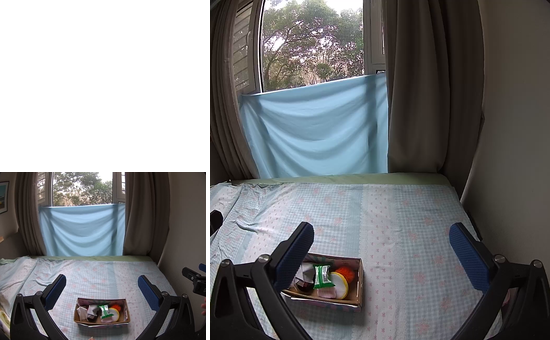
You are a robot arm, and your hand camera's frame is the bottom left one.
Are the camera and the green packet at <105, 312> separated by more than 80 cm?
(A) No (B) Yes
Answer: (A)
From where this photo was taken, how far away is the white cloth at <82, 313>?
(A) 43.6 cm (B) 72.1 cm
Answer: (A)
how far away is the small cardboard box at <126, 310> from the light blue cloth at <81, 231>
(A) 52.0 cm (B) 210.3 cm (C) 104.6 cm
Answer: (C)
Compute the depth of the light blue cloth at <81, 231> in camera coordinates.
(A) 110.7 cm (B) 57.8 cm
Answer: (A)
